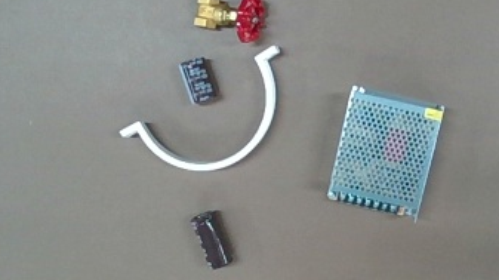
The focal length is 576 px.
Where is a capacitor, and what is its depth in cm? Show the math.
Pixel: (212, 239)
Endpoints: (203, 212), (224, 266)
Span in the image = sqrt((224 - 203)^2 + (266 - 212)^2) = 58 px
Real span ≈ 6.6 cm
Distance from the camera = focal length * real span / span in the image = 576 * 6.6 / 58 = 65.5 cm
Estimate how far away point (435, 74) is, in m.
0.64
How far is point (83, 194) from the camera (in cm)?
66.5
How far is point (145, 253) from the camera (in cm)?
67.1
